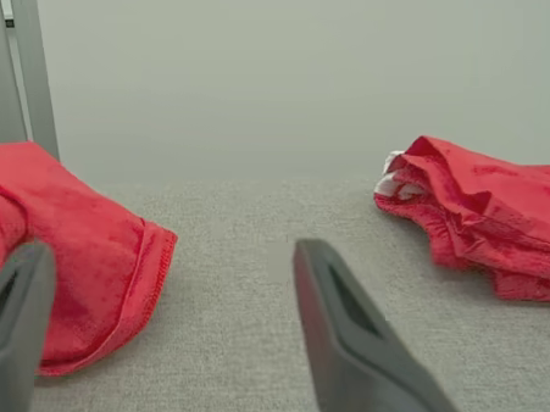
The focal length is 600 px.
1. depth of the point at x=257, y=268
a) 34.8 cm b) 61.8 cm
a
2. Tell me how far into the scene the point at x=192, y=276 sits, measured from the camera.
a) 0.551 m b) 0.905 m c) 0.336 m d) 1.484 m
c
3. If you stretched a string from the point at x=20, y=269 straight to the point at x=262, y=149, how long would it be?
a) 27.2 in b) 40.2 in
a
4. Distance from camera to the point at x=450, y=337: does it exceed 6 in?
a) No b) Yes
b
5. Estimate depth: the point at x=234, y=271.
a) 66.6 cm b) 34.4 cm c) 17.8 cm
b
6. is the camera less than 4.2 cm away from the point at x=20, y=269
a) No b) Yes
a
